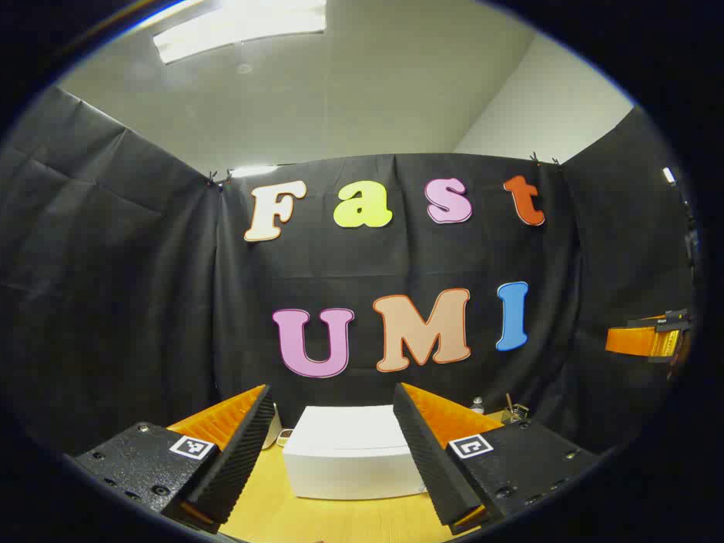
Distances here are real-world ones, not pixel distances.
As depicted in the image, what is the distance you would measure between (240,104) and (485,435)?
8.590ft

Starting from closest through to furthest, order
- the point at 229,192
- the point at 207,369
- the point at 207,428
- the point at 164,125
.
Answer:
the point at 207,428
the point at 207,369
the point at 229,192
the point at 164,125

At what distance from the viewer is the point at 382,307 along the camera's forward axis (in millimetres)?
813

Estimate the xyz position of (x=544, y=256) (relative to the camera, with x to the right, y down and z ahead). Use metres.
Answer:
(0.754, -0.073, 0.810)

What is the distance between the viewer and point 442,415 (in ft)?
0.348

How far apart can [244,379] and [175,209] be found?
826 millimetres

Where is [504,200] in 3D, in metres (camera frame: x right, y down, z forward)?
(0.610, -0.335, 0.877)

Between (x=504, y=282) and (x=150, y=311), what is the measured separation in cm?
121.8

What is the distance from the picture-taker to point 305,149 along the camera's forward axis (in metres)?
2.425

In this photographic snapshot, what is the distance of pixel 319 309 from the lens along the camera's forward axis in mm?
842

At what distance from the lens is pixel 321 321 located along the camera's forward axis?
0.833 metres

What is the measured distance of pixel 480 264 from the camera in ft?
2.701

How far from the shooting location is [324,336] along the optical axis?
82.2cm

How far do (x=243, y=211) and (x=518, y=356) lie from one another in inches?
53.56

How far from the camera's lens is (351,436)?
445mm

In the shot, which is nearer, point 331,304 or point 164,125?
point 331,304

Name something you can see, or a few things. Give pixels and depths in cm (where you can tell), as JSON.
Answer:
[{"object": "white microwave", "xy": [353, 452], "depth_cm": 37.2}, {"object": "wooden table", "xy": [333, 521]}, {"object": "small bottle", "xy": [477, 405], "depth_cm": 71.6}]

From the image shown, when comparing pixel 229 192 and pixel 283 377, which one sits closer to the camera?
pixel 283 377
